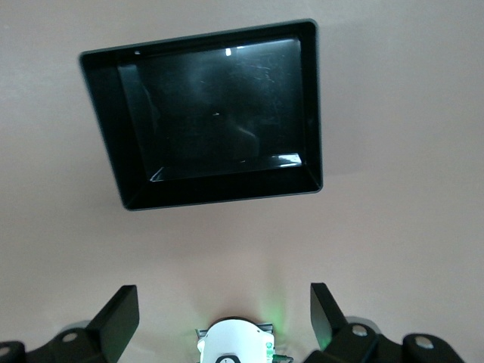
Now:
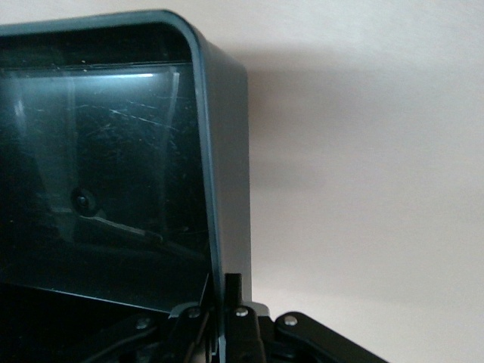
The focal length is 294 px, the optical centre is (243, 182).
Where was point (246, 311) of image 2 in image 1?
on the gripper
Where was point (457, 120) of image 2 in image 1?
[377, 39]
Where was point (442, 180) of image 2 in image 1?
[382, 76]
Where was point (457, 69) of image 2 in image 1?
[367, 12]
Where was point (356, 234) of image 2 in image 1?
[345, 127]
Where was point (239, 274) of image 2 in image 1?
on the gripper
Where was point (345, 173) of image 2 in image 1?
[327, 89]
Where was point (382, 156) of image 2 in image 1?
[344, 72]
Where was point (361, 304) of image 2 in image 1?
[363, 178]
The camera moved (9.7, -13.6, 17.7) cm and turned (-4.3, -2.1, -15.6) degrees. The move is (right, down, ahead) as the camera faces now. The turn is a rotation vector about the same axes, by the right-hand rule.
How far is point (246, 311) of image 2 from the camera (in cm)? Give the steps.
Same point in image 1: it moves with the camera, so can't triangulate
Depth ≈ 11.7 cm
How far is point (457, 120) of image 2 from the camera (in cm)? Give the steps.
Same point in image 1: (377, 39)
Lens distortion: small
Without the rotation = (377, 39) rotated by (4.3, 2.1, 15.6) degrees = (434, 54)
Shift in y = 54 - 120 = -66 px
Pixels from centre = 54 - 182 = -128 px
Depth = (focal length · move down - pixels from centre · move ahead) / shift = (294 · (-13.6) - (-128) · 17.7) / (-66) = (-3998.4 - (-2265.6)) / (-66) = -1732.8 / (-66) = 26.3 cm
